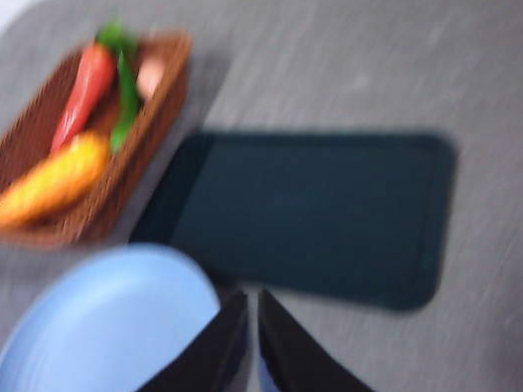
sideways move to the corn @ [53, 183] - 19.7 cm to the left
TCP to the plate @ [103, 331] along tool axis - 19.5 cm
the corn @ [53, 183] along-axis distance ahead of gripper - 32.0 cm
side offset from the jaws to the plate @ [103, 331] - 11.9 cm to the left
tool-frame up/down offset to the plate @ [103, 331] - 16.2 cm down
